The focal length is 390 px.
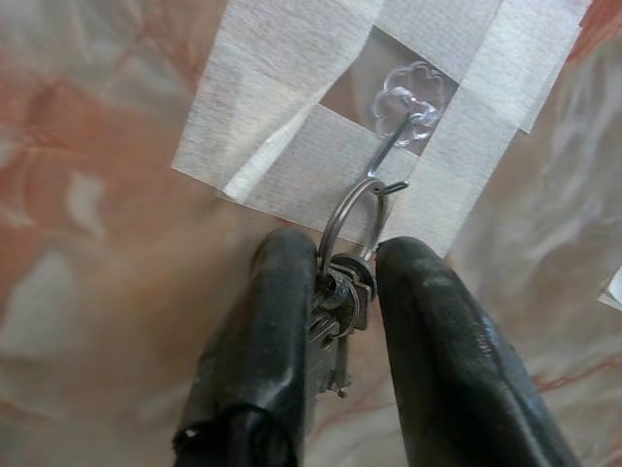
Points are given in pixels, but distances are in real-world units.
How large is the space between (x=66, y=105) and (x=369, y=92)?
0.08 meters

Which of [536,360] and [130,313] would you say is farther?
[536,360]

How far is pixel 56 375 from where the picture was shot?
0.11 m

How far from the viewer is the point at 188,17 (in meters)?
0.09

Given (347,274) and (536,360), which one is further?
(536,360)

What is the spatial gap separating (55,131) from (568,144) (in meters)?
0.17

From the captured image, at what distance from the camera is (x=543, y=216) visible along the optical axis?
6.12 inches

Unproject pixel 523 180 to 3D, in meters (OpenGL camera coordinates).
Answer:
(0.081, 0.017, -0.145)

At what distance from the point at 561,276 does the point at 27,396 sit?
8.10 inches

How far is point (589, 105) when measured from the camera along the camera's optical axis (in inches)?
5.57

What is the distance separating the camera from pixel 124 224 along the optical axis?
0.10 metres

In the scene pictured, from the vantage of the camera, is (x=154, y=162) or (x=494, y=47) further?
(x=494, y=47)

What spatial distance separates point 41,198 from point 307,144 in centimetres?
7.0

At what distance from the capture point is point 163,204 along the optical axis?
10.5 centimetres

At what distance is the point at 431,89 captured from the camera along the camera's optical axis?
0.12 meters

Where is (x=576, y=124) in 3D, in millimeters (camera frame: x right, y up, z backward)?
(100, 38, -143)

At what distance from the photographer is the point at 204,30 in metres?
0.09

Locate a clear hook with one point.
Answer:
[394, 145]
